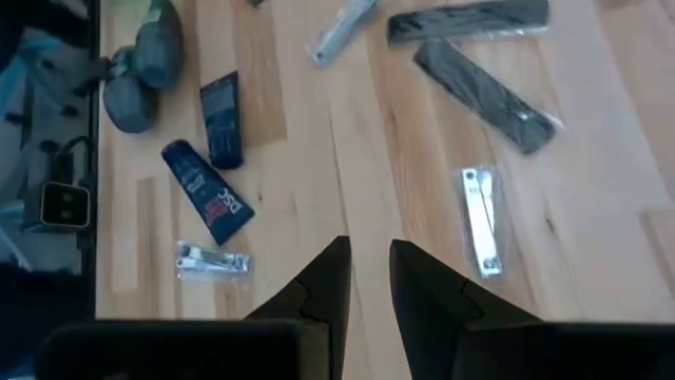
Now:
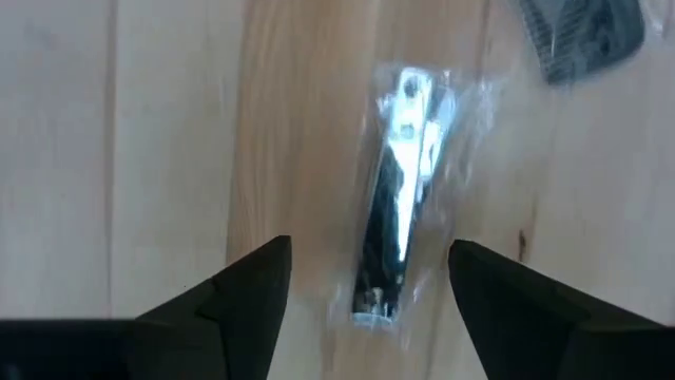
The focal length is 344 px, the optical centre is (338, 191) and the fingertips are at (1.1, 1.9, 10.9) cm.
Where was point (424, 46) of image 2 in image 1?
[467, 158]
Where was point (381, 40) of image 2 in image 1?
[449, 162]
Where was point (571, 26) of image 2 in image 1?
[522, 132]
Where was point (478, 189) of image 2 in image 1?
[515, 204]
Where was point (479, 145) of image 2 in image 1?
[507, 186]
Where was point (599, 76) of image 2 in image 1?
[545, 146]
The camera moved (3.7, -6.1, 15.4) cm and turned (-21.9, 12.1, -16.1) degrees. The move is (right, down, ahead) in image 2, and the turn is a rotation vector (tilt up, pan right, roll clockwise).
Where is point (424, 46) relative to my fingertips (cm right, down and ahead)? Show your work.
Match in image 1: (467, 158)
Lens distortion: small
With the camera's turn undone = (467, 158) rotated by (21.9, -12.1, 16.1) degrees = (420, 51)
Shift in y = 51 - 46 = 5 px, too small to triangulate
Depth by eye ≈ 10.9 cm
Right of the camera = (x - centre x) × depth / focal length = (424 - 338) × 10.9 / 344 = 2.7 cm
Down from the camera = (y - centre y) × depth / focal length = (46 - 191) × 10.9 / 344 = -4.6 cm
From the fingertips = (right, down, depth) - fingertips = (2.7, -4.6, 10.9) - (1.1, 1.9, 10.9) = (1.6, -6.5, 0.0) cm
If I closed now, would that point be between the fingertips? no
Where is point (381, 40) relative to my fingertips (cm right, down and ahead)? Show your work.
Match in image 1: (449, 162)
Lens distortion: small, but the point shifts too little to triangulate reliably
Depth by eye ≈ 11.0 cm
Right of the camera = (x - centre x) × depth / focal length = (381 - 338) × 11.0 / 344 = 1.4 cm
Down from the camera = (y - centre y) × depth / focal length = (40 - 191) × 11.0 / 344 = -4.8 cm
From the fingertips = (right, down, depth) - fingertips = (1.4, -4.8, 11.0) - (1.1, 1.9, 10.9) = (0.3, -6.7, 0.1) cm
If I closed now, would that point be between the fingertips? no
